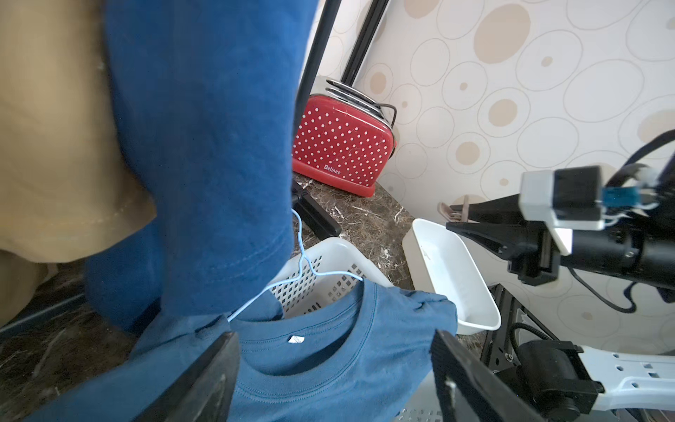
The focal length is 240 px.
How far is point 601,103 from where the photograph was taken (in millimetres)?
470

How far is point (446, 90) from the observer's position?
63.4 cm

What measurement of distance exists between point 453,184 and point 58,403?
0.77m

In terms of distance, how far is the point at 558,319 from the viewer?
1.998 feet

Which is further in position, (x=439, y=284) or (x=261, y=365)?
(x=439, y=284)

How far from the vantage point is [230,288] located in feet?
0.27

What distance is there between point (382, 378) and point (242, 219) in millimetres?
269

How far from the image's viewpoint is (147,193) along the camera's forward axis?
117mm

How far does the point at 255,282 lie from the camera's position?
89mm

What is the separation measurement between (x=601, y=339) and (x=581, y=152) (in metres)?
0.42

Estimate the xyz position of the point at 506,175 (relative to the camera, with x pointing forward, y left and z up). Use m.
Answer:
(0.601, -0.437, 0.084)

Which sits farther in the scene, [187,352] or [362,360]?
[362,360]

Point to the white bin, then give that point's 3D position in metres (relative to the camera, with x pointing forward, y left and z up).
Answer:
(449, 270), at (0.602, -0.293, -0.144)

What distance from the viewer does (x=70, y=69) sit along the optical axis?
0.07 meters

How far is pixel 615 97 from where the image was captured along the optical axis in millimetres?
457

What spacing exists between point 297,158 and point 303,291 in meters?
0.32

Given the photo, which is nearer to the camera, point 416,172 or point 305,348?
point 305,348

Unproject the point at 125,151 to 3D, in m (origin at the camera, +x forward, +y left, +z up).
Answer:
(0.093, 0.083, 0.022)
